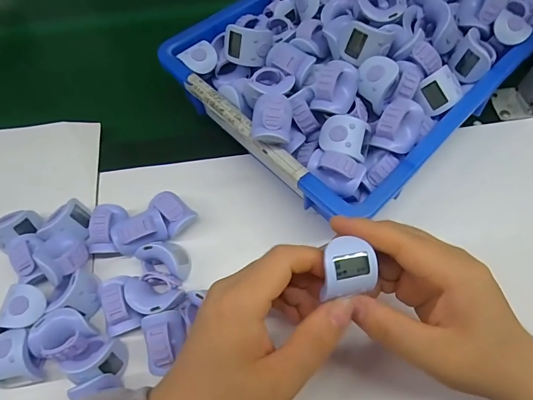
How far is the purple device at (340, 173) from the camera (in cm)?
27.9
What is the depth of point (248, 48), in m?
0.319
